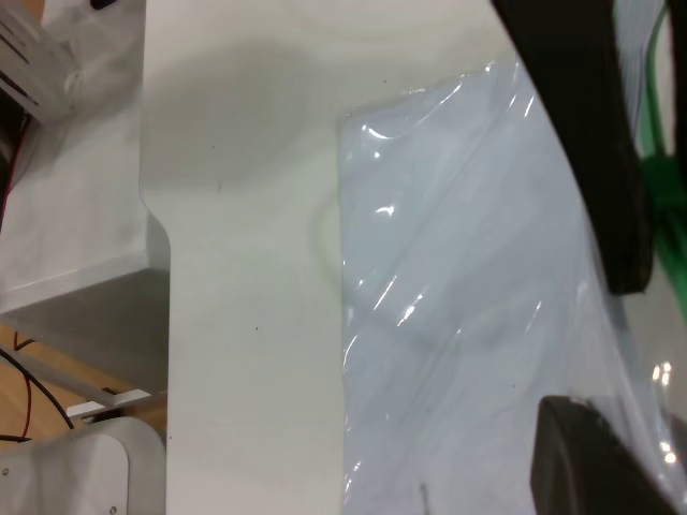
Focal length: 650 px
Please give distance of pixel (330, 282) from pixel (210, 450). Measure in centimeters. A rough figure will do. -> Around 10 centimeters
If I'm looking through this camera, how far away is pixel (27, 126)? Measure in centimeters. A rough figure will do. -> Around 126 centimeters
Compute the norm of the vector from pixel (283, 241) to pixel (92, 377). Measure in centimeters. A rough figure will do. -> Around 110 centimeters
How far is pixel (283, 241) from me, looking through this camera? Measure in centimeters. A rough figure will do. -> Around 36 centimeters
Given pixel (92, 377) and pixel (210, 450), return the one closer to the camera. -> Pixel (210, 450)
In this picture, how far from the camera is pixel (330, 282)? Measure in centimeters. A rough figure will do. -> Around 34 centimeters
